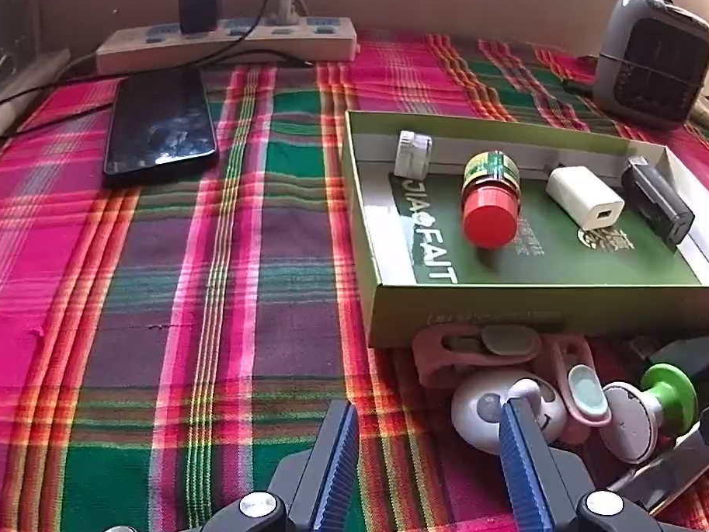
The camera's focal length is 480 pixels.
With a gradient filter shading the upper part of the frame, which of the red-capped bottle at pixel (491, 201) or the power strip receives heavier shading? the power strip
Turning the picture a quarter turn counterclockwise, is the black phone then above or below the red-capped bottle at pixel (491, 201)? below
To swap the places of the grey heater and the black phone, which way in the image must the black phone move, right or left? right
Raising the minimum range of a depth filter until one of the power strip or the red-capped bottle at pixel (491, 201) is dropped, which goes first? the red-capped bottle
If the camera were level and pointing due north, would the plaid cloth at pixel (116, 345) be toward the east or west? west
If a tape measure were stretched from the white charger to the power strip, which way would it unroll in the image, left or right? left
